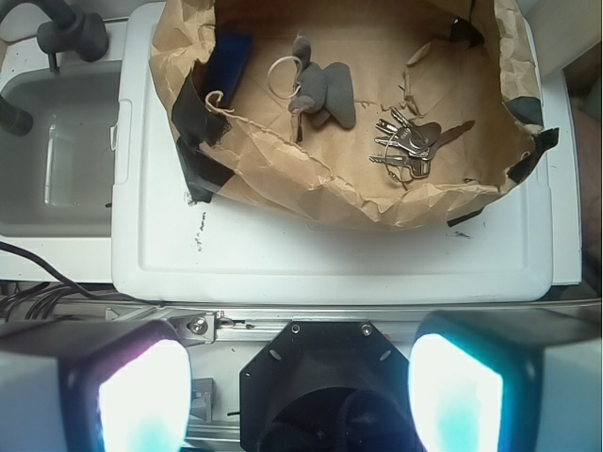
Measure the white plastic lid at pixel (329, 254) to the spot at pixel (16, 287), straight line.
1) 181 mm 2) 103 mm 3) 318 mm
3) 318 mm
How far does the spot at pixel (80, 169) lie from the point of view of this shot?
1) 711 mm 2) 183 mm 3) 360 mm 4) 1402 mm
3) 360 mm
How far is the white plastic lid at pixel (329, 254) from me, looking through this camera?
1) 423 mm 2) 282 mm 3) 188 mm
2) 282 mm
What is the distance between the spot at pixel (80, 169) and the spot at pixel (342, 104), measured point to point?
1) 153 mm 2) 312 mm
2) 312 mm
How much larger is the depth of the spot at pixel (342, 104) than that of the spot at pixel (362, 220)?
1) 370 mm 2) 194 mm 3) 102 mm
3) 102 mm
